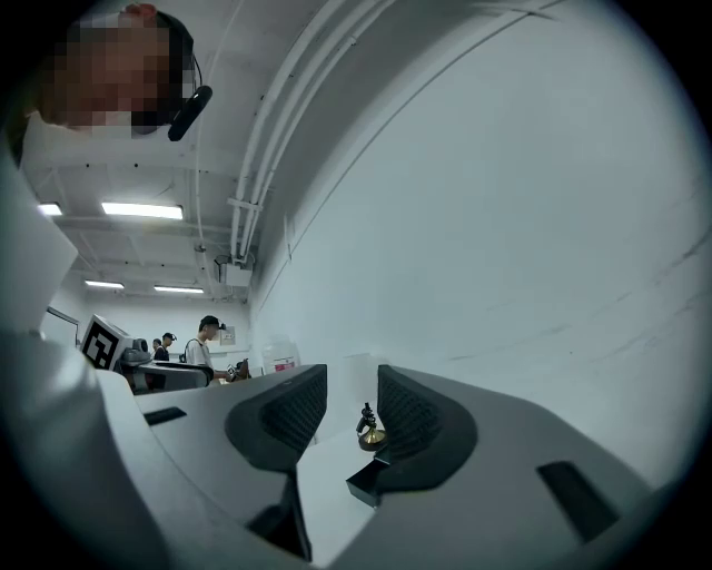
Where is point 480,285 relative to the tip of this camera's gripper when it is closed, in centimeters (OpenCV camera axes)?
(37.1, -4.3, 31.3)

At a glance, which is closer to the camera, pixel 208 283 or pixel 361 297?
pixel 361 297

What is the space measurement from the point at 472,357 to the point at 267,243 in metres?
3.477

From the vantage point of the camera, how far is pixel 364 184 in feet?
2.906

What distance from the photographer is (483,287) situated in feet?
1.349

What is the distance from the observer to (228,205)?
2743mm

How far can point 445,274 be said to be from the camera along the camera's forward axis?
1.669ft

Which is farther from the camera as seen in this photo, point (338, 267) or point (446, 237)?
point (338, 267)

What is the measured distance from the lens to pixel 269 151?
49.07 inches

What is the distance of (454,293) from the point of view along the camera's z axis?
48.0cm

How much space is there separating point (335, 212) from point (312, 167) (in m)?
0.994

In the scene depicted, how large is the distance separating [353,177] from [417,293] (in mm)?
847

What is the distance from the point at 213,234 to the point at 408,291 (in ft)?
14.500

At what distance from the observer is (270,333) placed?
2518 mm

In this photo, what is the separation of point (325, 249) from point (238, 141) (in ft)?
7.974

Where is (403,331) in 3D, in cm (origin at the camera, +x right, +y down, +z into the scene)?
(19.1, 19.0, 61.9)

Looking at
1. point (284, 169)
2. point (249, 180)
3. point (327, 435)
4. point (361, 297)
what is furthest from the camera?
point (284, 169)

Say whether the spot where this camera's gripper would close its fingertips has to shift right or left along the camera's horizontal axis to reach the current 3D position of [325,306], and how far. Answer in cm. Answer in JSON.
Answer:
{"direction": "left", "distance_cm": 18.5}

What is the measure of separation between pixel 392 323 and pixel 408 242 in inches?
13.11

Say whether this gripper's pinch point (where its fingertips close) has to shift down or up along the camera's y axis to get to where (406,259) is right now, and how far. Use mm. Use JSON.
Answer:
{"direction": "up", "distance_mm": 139}

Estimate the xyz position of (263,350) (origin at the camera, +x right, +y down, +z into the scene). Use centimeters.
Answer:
(-87.2, 65.7, 144.3)

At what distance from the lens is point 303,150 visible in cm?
192.8

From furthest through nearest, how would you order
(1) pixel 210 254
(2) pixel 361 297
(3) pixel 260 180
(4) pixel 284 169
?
(1) pixel 210 254 → (4) pixel 284 169 → (3) pixel 260 180 → (2) pixel 361 297

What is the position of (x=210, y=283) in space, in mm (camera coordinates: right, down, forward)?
(-4678, 46, 4546)

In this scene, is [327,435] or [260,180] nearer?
[327,435]

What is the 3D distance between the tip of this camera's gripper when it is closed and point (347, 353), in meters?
0.851

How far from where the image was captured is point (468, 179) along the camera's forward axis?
44.6 cm
